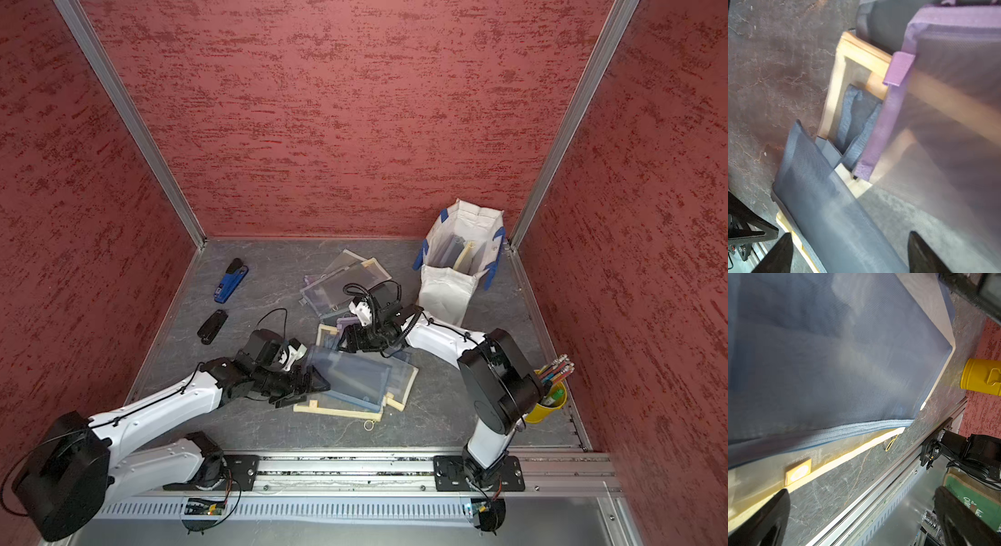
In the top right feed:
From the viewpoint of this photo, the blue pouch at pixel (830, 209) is 16.5cm away.
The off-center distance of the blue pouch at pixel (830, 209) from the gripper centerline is 1.7cm to the left.
